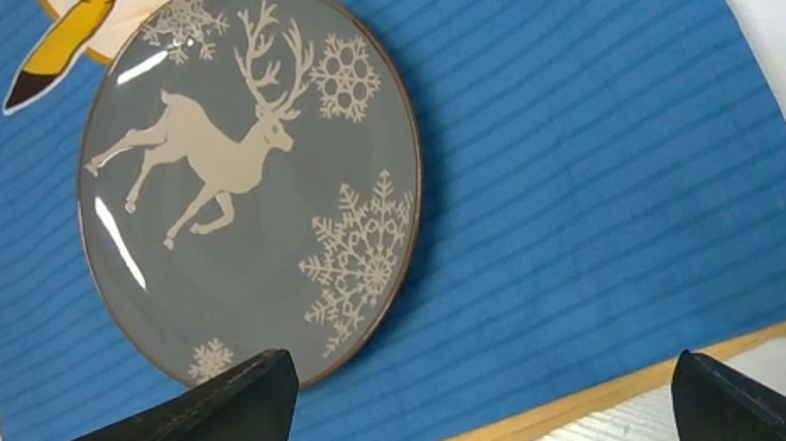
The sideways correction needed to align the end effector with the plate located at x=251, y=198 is 121 millimeters left.
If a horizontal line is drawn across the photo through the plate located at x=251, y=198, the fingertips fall below it.
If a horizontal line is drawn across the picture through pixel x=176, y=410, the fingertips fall above it.
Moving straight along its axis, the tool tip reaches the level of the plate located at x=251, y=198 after 176 millimeters.
